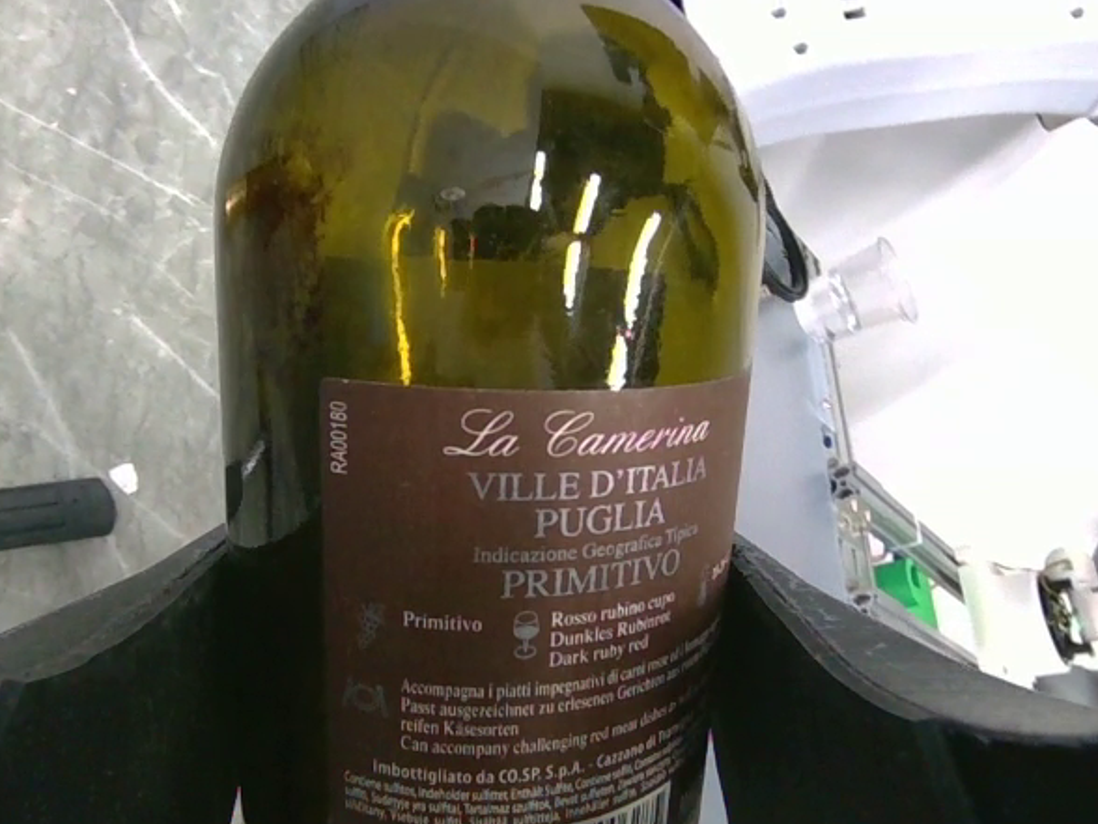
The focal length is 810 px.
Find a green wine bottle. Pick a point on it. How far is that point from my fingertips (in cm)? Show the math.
Where the fingertips would meet: at (491, 533), depth: about 14.9 cm
Green wine bottle: at (490, 208), depth: about 8.0 cm
Ahead = object depth - fingertip depth = 8.0 - 14.9 = -6.9 cm
Right of the fingertips: about 0.3 cm
Down from the fingertips: about -4.0 cm
Straight-line distance = sqrt(ahead^2 + right^2 + down^2) = sqrt((-6.9)^2 + 0.3^2 + (-4.0)^2) = 8.0 cm
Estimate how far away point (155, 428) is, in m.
0.274
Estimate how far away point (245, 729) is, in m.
0.116
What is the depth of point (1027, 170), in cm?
102.3
